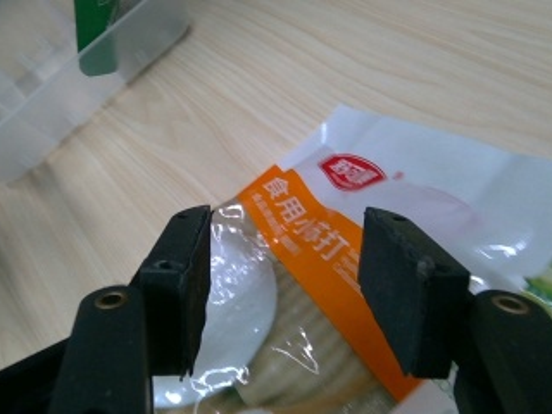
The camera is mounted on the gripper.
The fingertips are 9.9 cm off the table.
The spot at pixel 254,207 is 2.6 cm above the table.
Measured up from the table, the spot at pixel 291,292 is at 4.0 cm.
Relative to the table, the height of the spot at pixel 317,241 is 3.5 cm.
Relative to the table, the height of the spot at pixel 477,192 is 0.0 cm.
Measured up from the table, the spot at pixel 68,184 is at 0.0 cm.
